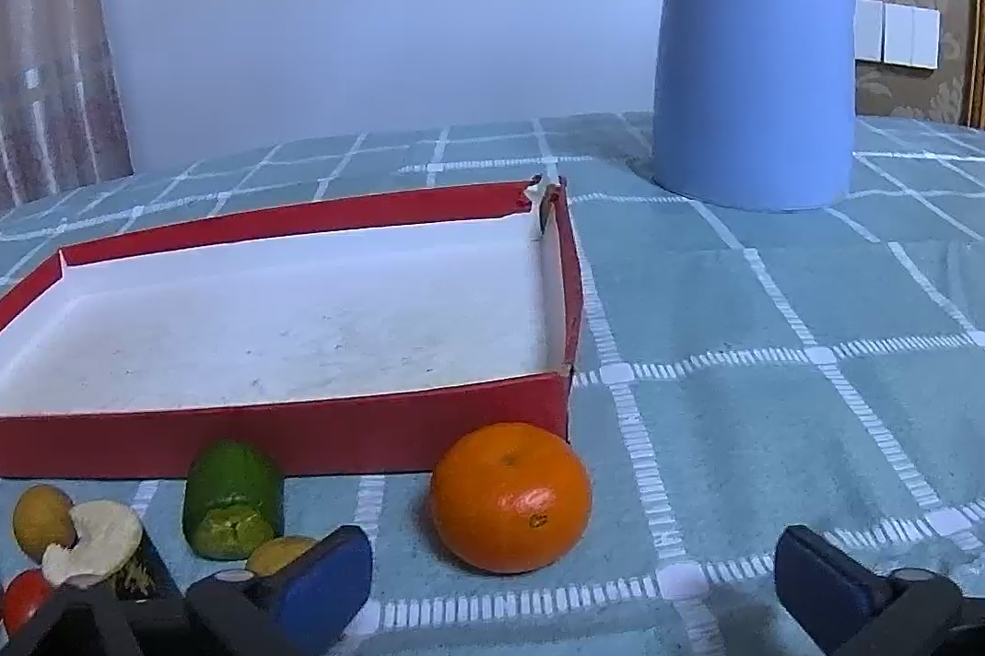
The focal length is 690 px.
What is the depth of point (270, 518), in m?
0.188
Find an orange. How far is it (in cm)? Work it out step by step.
Pixel: (507, 494)
Endpoints: (429, 498), (591, 498)
Size in pixels = 591 − 429 = 162 px
Actual size ≈ 4.4 cm
Depth = focal length × actual size ÷ size in pixels = 690 × 4.4 ÷ 162 = 18.7 cm
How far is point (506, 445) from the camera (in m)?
0.188
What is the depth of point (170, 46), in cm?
107.2
